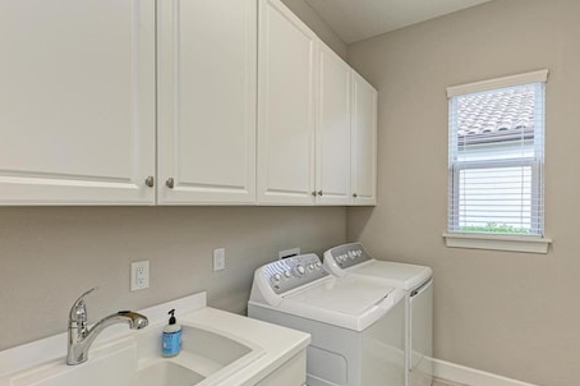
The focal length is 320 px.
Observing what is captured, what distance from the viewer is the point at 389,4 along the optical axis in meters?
2.39

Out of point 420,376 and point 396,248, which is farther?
point 396,248

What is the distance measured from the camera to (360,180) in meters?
2.46

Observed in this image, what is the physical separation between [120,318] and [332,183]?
4.50 ft

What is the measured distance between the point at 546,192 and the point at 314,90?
1701 millimetres

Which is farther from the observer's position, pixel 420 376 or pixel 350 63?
pixel 350 63

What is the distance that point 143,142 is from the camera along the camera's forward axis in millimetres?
1005

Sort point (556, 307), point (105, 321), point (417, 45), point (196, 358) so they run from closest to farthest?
point (105, 321)
point (196, 358)
point (556, 307)
point (417, 45)

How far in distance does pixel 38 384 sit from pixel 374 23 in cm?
292

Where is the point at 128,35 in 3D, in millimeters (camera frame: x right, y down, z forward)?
(-456, -449, 973)

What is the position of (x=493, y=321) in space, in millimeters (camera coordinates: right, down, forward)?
(1483, 933, 2219)

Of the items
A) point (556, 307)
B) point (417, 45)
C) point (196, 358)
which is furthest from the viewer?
point (417, 45)

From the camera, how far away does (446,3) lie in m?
2.34

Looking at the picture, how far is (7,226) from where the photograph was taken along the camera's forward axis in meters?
1.03

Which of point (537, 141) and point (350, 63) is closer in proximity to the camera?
point (537, 141)

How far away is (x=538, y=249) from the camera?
2066 millimetres

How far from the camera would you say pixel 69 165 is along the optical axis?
85 centimetres

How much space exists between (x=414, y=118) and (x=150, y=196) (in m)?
2.23

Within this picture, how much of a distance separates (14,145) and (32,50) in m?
0.22

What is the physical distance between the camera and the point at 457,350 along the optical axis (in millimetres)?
2345

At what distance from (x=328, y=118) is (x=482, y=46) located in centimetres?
137

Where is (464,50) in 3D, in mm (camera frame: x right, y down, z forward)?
(1328, -1075, 2393)

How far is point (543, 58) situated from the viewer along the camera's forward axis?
82.7 inches
